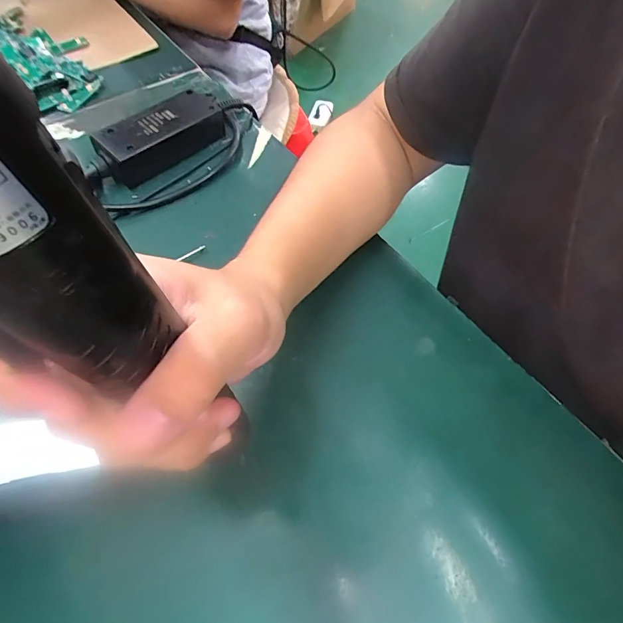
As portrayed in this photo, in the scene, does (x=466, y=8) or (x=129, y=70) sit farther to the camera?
(x=129, y=70)

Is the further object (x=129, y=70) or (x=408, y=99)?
(x=129, y=70)

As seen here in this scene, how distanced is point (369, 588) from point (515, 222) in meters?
0.261

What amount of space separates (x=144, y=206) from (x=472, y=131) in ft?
0.913

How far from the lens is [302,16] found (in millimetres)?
1624

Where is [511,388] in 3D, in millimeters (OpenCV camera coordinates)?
(138, 53, 279)

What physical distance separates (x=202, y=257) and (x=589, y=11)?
292mm

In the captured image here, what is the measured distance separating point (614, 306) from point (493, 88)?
0.157 meters

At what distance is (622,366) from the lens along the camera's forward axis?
247 millimetres

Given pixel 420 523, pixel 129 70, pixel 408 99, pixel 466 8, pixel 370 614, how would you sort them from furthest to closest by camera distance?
1. pixel 129 70
2. pixel 408 99
3. pixel 466 8
4. pixel 420 523
5. pixel 370 614

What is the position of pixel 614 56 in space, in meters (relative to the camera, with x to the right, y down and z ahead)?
(0.156, -0.132, 0.208)

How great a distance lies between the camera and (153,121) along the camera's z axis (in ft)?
1.246

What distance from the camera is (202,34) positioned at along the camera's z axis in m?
0.609

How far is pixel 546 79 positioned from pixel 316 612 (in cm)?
32.8

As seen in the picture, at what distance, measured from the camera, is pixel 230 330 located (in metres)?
0.143

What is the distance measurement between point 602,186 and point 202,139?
1.102 feet

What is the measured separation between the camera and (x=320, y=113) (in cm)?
157.5

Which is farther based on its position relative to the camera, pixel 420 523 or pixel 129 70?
pixel 129 70

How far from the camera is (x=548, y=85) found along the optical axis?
0.239 meters

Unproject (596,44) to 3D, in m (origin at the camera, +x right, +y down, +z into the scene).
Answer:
(0.149, -0.140, 0.212)

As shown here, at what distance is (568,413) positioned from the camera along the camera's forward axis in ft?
0.888

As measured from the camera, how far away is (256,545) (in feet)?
0.768

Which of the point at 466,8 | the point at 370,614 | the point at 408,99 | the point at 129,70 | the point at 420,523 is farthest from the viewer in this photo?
the point at 129,70
